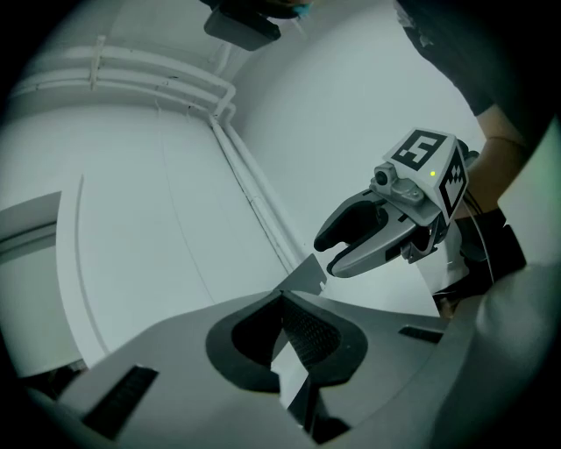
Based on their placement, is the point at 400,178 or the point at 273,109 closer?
the point at 400,178

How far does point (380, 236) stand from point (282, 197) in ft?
3.128

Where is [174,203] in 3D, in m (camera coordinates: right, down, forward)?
(-0.545, -0.111, 0.573)

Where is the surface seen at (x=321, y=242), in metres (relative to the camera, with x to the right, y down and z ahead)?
(0.054, 0.024, 0.170)

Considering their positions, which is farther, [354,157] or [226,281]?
[354,157]

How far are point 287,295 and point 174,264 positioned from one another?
598 millimetres

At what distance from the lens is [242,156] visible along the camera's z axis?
113.3 centimetres

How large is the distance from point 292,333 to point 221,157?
1191mm

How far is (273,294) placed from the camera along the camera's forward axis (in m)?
0.096

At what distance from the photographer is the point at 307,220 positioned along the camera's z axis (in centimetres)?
96.9

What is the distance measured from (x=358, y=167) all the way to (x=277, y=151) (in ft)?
2.095

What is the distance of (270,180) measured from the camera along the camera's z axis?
3.491ft

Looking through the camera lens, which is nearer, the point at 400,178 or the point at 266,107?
the point at 400,178

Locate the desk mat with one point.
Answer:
(303,278)

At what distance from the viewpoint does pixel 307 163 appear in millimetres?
914

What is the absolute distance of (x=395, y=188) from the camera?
0.394 feet

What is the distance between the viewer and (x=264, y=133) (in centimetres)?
103.7

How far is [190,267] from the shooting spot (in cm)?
50.5
